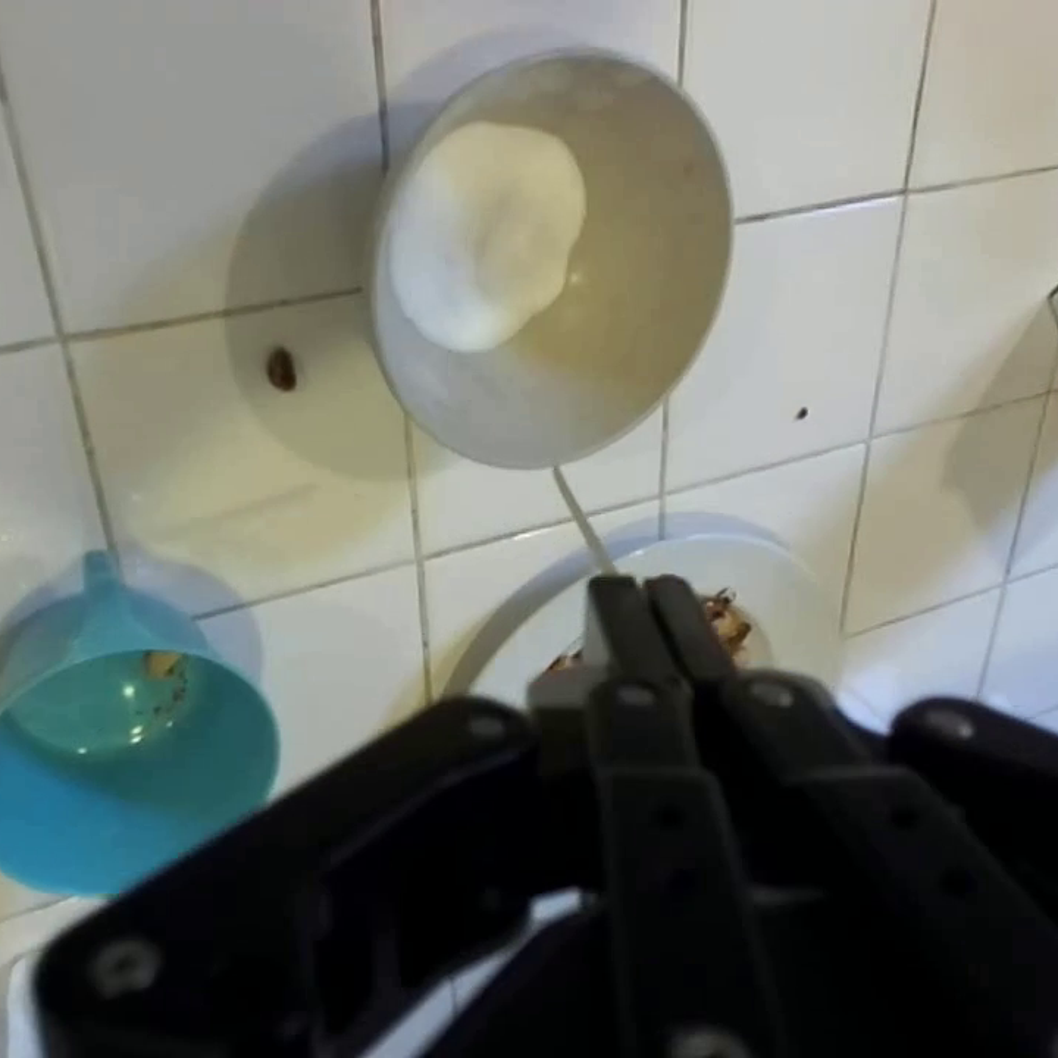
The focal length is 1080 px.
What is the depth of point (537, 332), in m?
0.38
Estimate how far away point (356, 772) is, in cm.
11.2
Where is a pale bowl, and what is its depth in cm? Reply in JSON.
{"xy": [639, 307], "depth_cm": 37.0}
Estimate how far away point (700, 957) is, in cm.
7.8
